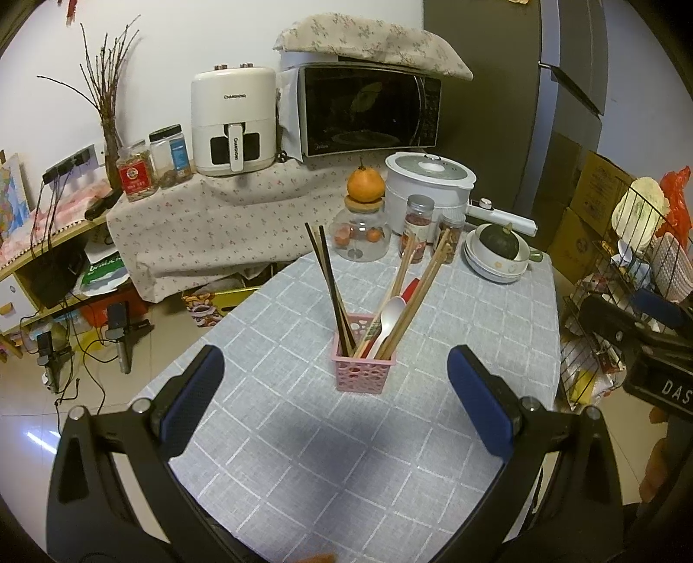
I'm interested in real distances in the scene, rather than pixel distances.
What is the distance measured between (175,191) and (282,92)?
398mm

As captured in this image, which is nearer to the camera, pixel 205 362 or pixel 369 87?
pixel 205 362

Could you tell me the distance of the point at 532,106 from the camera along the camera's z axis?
1.694 ft

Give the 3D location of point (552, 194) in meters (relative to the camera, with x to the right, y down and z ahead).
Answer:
(0.812, -0.292, 0.711)

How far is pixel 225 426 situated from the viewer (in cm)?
31.3

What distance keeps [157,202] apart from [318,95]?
48.8 centimetres

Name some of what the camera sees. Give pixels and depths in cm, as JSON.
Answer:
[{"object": "pink basket", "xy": [361, 368], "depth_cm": 31.7}]

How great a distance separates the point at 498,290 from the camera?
522mm

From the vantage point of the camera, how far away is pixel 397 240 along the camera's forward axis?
663 millimetres

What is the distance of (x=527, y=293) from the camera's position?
1.669ft

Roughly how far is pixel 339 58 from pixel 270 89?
0.20m

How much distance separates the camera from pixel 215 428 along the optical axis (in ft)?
1.01

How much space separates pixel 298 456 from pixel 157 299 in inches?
25.02

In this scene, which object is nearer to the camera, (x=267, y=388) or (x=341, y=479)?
(x=341, y=479)

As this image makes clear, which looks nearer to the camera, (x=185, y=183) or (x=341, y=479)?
(x=341, y=479)

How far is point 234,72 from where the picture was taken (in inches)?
18.53

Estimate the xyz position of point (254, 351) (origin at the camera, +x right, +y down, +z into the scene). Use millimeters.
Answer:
(-132, 130, 416)

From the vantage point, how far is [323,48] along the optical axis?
1.393 ft
